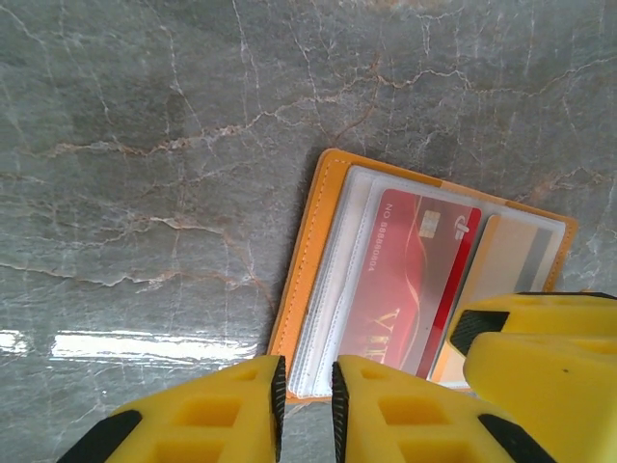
How far away does the spot at [128, 191] sit from the point where this was shot? 11.8 cm
Of the red credit card near [419, 280] and the spot at [150, 177], which lies nearer to the camera? The spot at [150, 177]
At what distance from the camera does the spot at [283, 225] appear? 14.2 cm
What's the camera depth reading for the spot at [361, 146]? 14.6 cm
